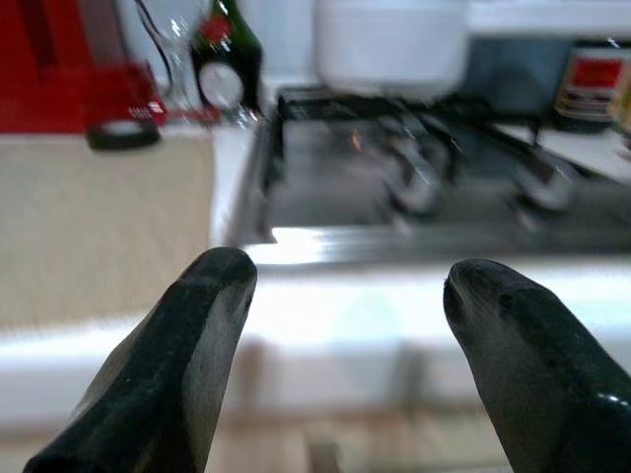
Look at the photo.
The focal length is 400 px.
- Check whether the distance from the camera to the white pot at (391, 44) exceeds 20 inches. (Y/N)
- N
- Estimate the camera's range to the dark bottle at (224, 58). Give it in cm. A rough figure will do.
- The camera sees the dark bottle at (224, 58) at a depth of 52 centimeters.
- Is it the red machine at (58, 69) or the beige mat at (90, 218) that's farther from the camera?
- Of the red machine at (58, 69) and the beige mat at (90, 218), the one farther from the camera is the red machine.
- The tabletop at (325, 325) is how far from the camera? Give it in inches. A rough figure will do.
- Seen from the camera, the tabletop at (325, 325) lies at a depth of 6 inches.
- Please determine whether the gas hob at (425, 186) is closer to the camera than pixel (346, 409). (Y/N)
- N
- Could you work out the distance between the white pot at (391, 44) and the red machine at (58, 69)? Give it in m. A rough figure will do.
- The white pot at (391, 44) and the red machine at (58, 69) are 0.35 meters apart.
